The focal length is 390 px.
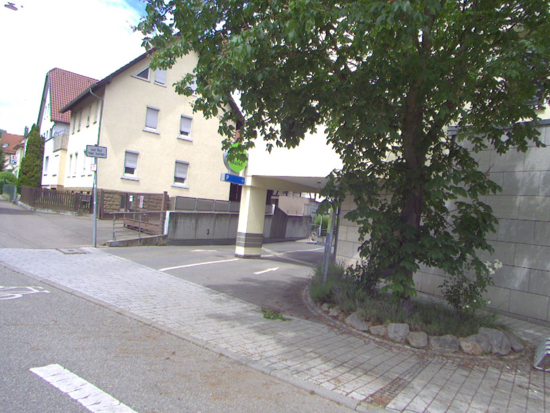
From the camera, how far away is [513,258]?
8503mm

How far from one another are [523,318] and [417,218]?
412cm

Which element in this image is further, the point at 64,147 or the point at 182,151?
the point at 64,147

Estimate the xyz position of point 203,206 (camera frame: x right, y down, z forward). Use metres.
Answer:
(-3.15, 0.03, 17.38)

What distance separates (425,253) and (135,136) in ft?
73.2

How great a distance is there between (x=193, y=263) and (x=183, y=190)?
16254 mm

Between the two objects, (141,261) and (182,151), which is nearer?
(141,261)

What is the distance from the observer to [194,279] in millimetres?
8821

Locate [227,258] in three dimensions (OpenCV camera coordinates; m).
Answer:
(-1.63, 1.73, 13.40)

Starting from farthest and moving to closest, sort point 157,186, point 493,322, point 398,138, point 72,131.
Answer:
point 72,131
point 157,186
point 493,322
point 398,138

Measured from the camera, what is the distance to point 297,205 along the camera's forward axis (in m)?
34.4

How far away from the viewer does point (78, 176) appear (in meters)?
27.4

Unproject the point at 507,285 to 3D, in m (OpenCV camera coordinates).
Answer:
(5.22, 1.71, 8.54)

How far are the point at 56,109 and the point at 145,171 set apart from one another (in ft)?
62.2

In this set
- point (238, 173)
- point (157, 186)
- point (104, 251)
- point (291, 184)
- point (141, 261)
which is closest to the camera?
point (141, 261)

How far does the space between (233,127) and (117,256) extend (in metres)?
5.74

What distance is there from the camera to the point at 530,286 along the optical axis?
8.17m

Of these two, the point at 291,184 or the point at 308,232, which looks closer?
the point at 291,184

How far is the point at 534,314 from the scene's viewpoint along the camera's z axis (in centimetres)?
806

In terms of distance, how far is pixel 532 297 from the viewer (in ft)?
26.6

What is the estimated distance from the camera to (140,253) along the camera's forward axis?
11.6m

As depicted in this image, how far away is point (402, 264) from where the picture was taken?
19.4ft

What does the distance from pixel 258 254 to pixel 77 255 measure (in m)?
6.44
